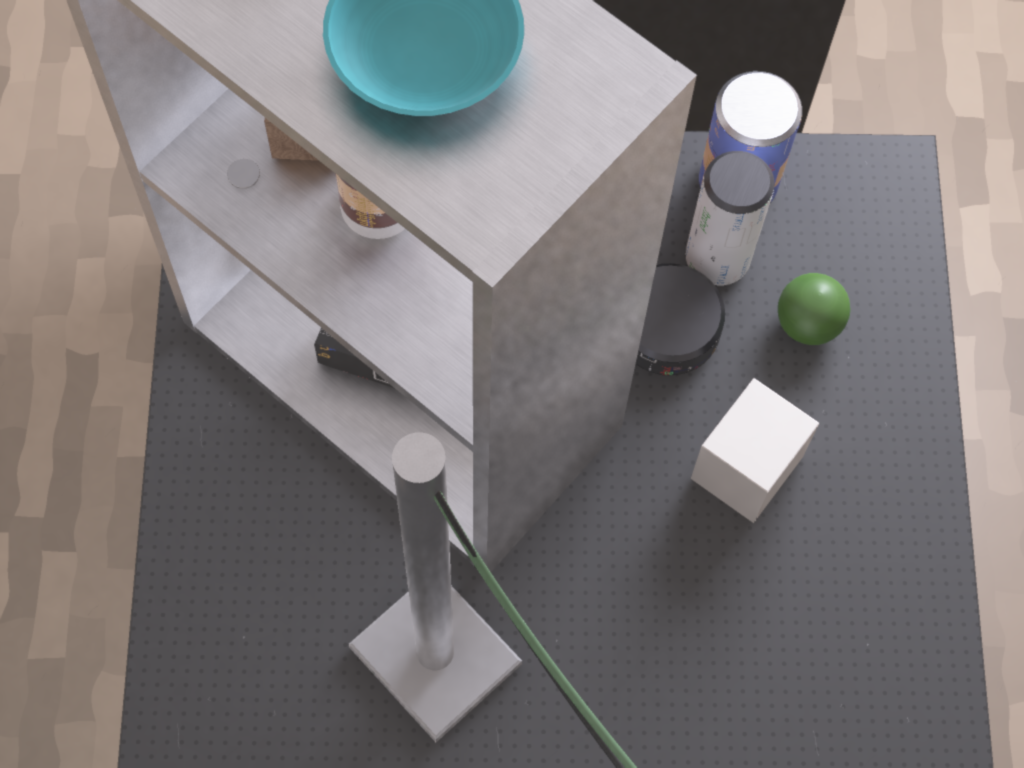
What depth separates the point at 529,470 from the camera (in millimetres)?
1249

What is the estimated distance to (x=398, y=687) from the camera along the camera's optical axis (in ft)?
4.353

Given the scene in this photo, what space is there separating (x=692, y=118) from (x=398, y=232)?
1087mm

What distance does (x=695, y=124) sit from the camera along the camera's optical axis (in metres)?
2.222

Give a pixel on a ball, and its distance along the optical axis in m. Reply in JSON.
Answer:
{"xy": [813, 309], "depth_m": 1.404}

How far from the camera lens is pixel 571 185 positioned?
0.919 metres

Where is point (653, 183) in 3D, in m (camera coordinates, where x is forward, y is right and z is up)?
(1.017, 0.079, 0.112)

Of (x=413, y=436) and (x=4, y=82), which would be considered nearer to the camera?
(x=413, y=436)

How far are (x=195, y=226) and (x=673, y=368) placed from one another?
0.384 metres

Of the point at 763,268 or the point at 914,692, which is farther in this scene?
the point at 763,268

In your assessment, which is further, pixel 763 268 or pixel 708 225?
pixel 763 268

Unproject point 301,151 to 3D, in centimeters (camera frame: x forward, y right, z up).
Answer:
(119.5, -13.8, 15.3)

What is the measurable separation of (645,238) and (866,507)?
41.3 centimetres

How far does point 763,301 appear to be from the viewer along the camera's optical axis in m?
1.465

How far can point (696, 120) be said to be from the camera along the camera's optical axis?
221.3 centimetres

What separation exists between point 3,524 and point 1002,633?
1.270 meters

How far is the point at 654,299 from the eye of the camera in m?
1.426

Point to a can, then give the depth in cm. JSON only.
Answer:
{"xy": [729, 216], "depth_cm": 135.5}

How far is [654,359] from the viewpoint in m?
1.412
